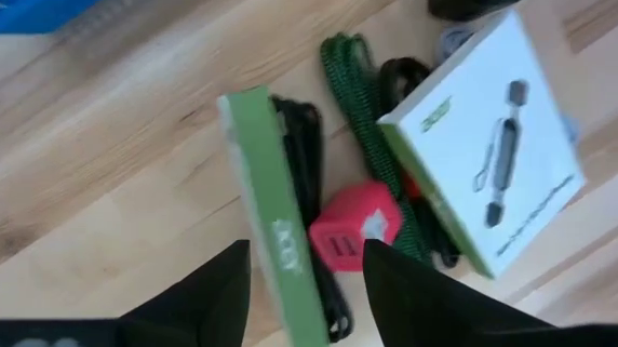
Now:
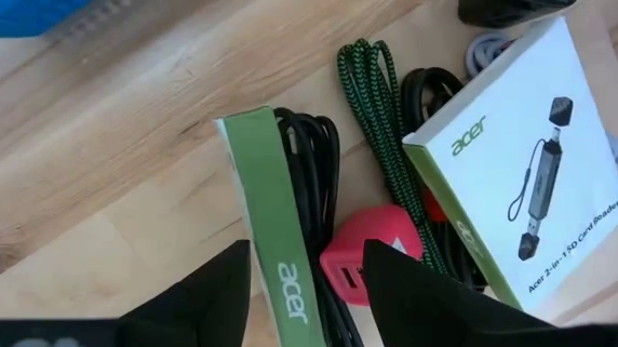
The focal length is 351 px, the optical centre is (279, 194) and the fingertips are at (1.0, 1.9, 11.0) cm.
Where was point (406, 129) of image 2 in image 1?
[383, 112]
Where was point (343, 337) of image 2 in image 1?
[333, 307]
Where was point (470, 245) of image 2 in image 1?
[443, 216]
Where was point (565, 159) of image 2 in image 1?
[524, 135]
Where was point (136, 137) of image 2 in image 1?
[139, 125]
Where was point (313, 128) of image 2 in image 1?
[301, 113]
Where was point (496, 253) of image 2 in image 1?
[465, 221]
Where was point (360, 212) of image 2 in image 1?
[345, 189]
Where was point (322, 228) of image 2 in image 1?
[312, 203]
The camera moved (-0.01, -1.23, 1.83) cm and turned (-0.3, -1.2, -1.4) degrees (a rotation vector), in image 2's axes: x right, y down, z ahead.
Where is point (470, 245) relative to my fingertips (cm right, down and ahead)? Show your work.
Match in image 1: (443, 216)
Lens distortion: small
Without the rotation = (443, 216) rotated by (0.3, 1.2, 1.4) degrees = (451, 218)
Shift in y = 218 - 245 = -27 px
Pixels from centre = 218 - 194 = 24 px
Depth = (focal length * move down - pixels from centre * move ahead) / shift = (351 * (-1.23) - 24 * 1.83) / (-27) = (-431.73 - 43.92) / (-27) = -475.65 / (-27) = 17.6 cm
Right of the camera = (x - centre x) * depth / focal length = (470 - 279) * 17.6 / 351 = 9.6 cm
Down from the camera = (y - centre y) * depth / focal length = (245 - 194) * 17.6 / 351 = 2.6 cm
From the fingertips = (right, down, depth) - fingertips = (9.6, 2.6, 17.6) - (1.0, 1.9, 11.0) = (8.6, 0.7, 6.6) cm
If I closed now, would that point be between the fingertips? no
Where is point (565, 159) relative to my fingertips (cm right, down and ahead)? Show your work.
Match in image 1: (524, 135)
Lens distortion: small
Without the rotation = (524, 135) rotated by (0.3, 1.2, 1.4) degrees = (537, 138)
Shift in x = 537 - 565 = -28 px
Pixels from centre = 537 - 279 = 258 px
Depth = (focal length * move right - pixels from centre * move ahead) / shift = (351 * (-0.01) - 258 * 1.83) / (-28) = (-3.51 - 472.14) / (-28) = -475.65 / (-28) = 17.0 cm
Right of the camera ~ 14.1 cm
Down from the camera ~ -1.7 cm
From the fingertips = (right, down, depth) - fingertips = (14.1, -1.7, 17.0) - (1.0, 1.9, 11.0) = (13.1, -3.6, 6.0) cm
If I closed now, would that point be between the fingertips? no
